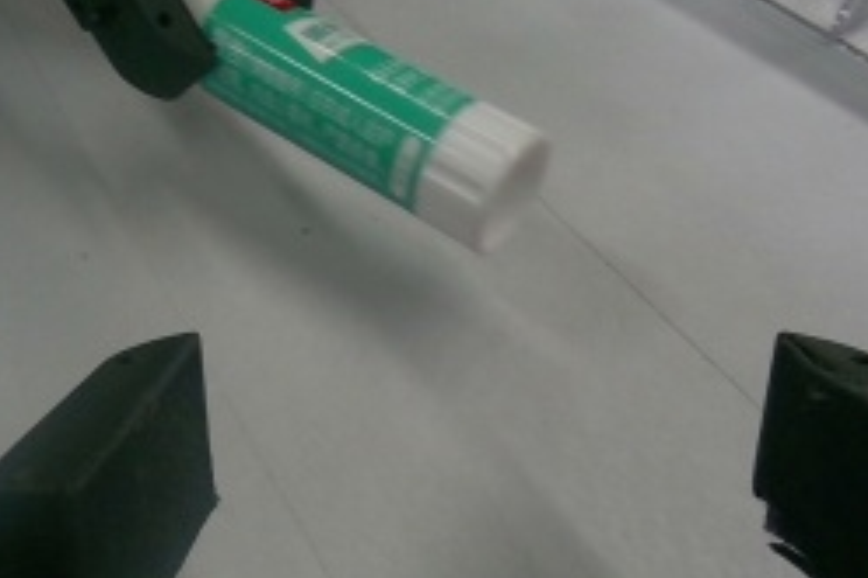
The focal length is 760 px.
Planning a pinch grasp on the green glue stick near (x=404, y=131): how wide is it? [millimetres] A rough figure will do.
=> Approximately 23 mm.
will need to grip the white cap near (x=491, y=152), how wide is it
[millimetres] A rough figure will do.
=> Approximately 21 mm.
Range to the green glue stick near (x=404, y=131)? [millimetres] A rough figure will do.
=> Approximately 138 mm.
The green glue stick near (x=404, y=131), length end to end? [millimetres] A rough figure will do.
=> Approximately 73 mm.
